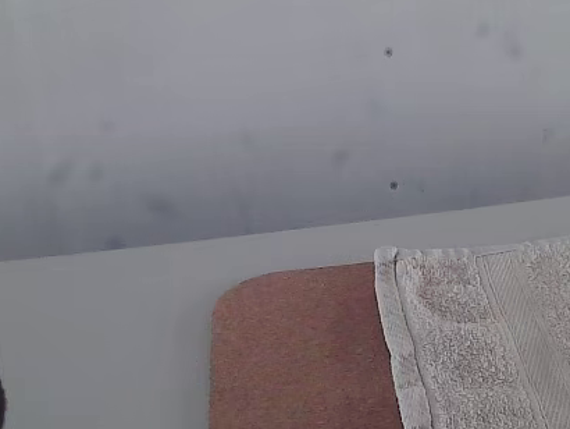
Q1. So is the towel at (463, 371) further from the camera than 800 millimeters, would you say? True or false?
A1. False.

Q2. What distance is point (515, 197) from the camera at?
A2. 825 millimeters.

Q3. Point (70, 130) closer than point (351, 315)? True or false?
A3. False.

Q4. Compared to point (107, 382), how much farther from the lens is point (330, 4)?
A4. 301 millimeters.

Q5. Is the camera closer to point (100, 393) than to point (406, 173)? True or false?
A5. True.

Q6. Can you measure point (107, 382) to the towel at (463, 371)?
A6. 188 millimeters.

